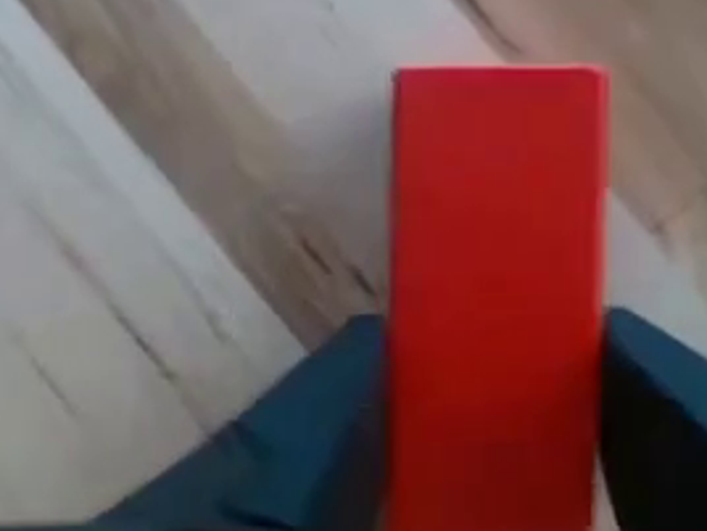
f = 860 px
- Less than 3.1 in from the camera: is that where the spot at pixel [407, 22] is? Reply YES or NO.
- NO
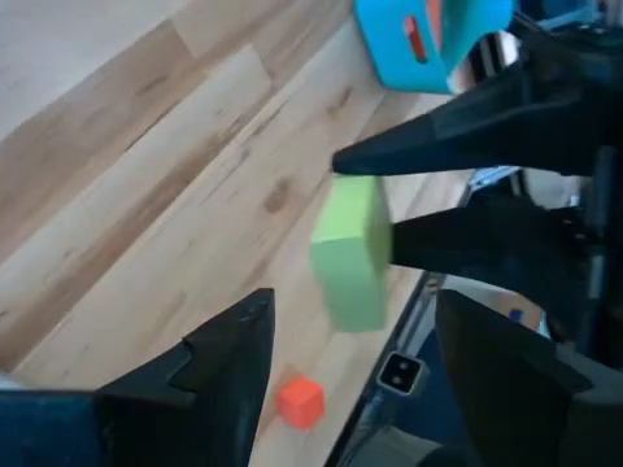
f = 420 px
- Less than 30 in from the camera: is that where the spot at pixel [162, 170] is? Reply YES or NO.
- YES
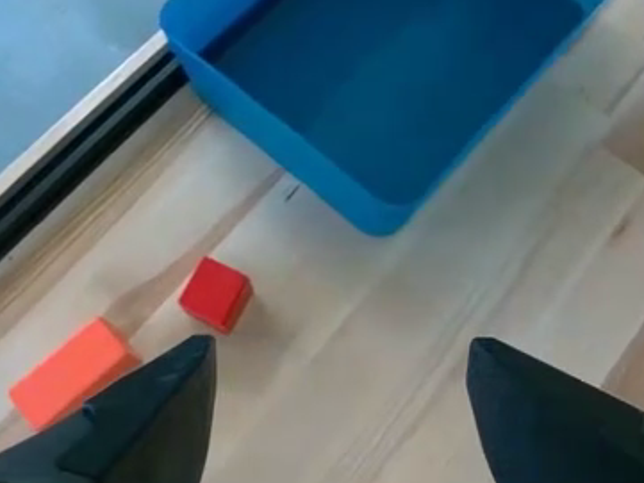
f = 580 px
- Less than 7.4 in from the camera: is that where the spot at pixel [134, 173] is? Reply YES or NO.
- NO
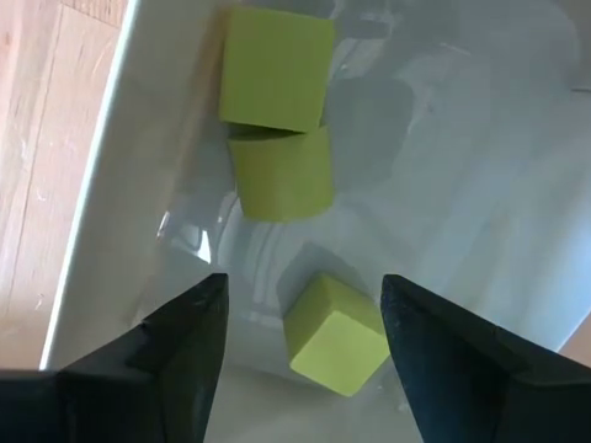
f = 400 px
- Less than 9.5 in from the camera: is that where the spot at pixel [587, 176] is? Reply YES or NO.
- YES
